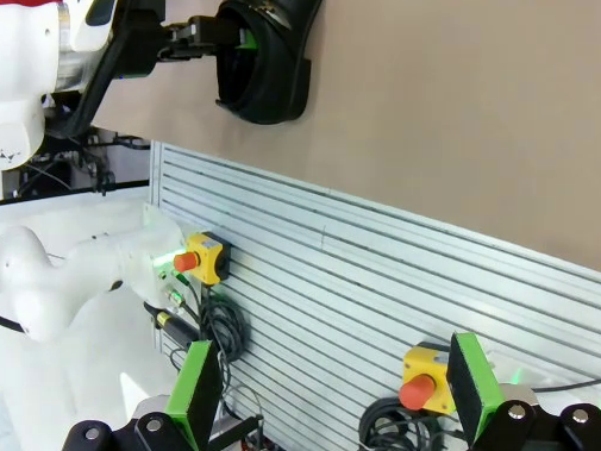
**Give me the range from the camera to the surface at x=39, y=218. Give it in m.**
0.995

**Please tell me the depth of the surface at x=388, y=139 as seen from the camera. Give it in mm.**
427

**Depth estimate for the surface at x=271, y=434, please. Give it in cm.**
87.1

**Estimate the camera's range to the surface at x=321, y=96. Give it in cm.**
47.2

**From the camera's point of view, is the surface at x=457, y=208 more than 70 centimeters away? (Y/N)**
N

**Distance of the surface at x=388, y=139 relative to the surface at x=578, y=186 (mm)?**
193

